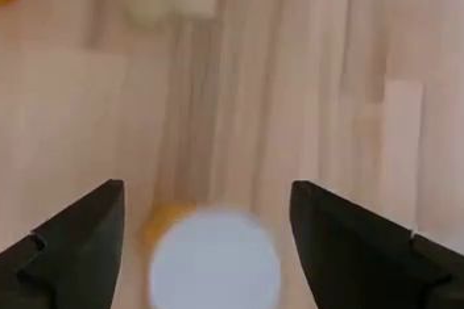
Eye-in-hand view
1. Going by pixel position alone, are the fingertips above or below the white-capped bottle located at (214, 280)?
The fingertips appear above the white-capped bottle located at (214, 280) in the image.
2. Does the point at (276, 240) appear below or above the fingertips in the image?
In the image, the point at (276, 240) is below the fingertips.
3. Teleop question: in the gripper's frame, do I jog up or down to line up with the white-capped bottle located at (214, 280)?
Shift down.
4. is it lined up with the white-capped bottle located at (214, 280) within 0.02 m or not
no
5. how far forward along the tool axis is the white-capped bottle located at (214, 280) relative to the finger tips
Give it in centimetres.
That'd be 1.8 cm.
